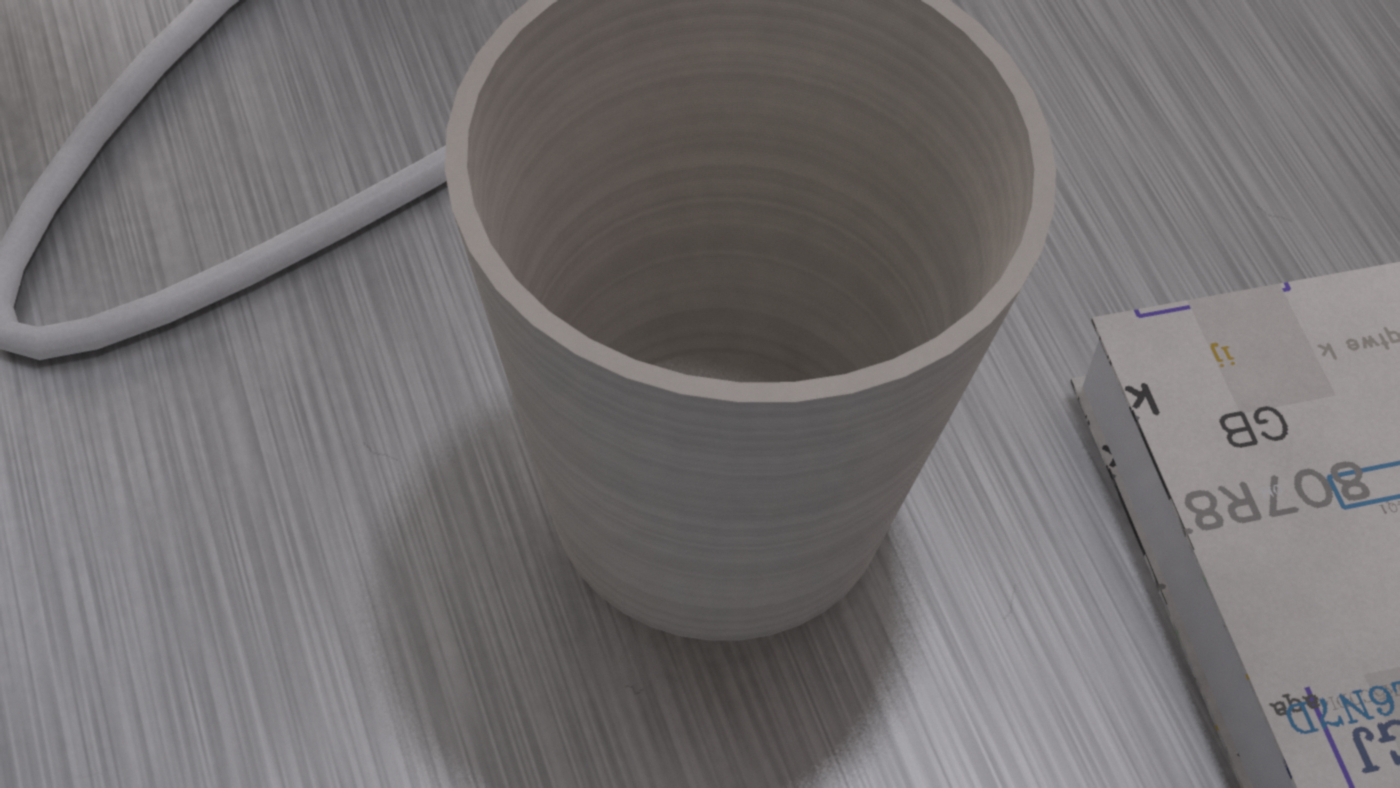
the cup seen at (741, 266) depth value (centimeters): 34.5
the point at (503, 11) camera depth (centimeters): 41.2
measured distance the point at (820, 53) to the cup seen at (741, 266) (centimeters): 4.9
closest to lens, the point at (1377, 579) or the point at (780, 386): point at (780, 386)
the point at (1203, 315) camera range (centimeters): 35.1
the point at (1377, 579) to the point at (780, 386) straight line (centimeters): 12.4
